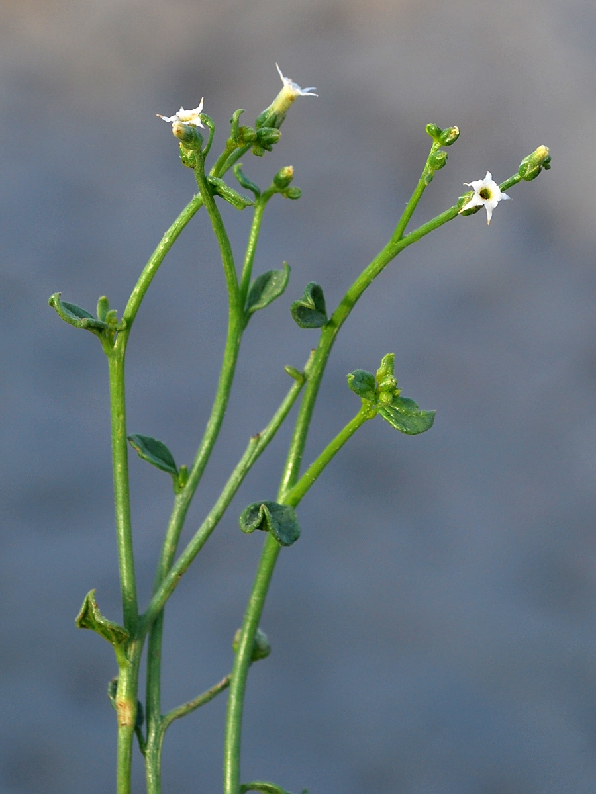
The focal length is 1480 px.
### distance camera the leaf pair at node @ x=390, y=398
6.9 inches

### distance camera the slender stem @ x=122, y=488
7.1 inches

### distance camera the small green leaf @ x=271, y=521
6.7 inches

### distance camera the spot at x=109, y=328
7.0 inches

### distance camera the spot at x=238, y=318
7.3 inches

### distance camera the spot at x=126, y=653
7.0 inches

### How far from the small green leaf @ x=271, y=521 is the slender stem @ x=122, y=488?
0.8 inches

